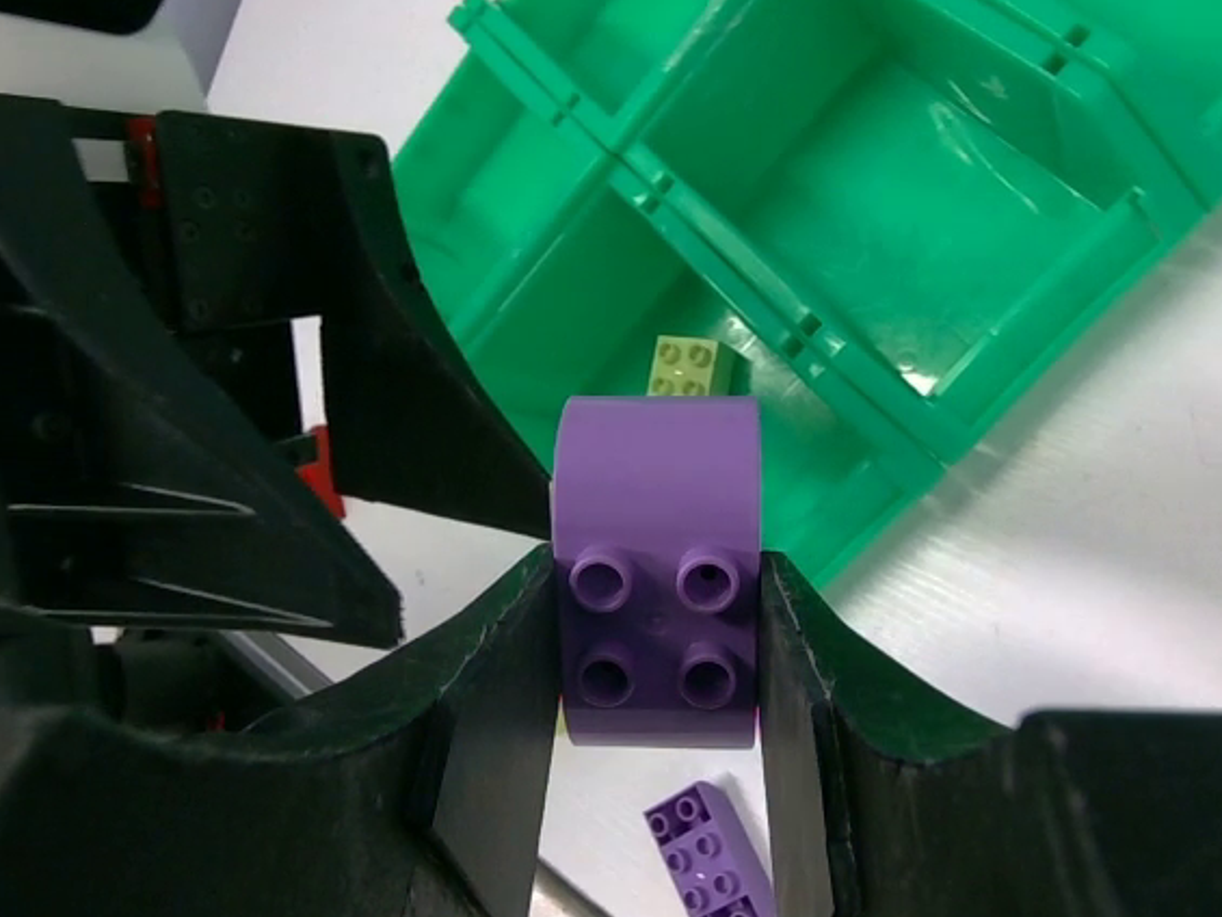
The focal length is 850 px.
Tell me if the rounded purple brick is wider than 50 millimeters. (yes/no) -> no
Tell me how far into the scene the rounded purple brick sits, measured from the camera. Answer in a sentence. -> The distance from the camera to the rounded purple brick comes out to 135 millimeters.
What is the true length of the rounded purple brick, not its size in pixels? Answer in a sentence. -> Lengthwise, the rounded purple brick comes in at around 59 millimeters.
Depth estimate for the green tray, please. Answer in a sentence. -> The green tray lies at roughly 369 millimeters from the camera.
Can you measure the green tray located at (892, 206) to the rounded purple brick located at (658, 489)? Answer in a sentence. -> The straight-line distance between the green tray and the rounded purple brick is 277 millimeters.
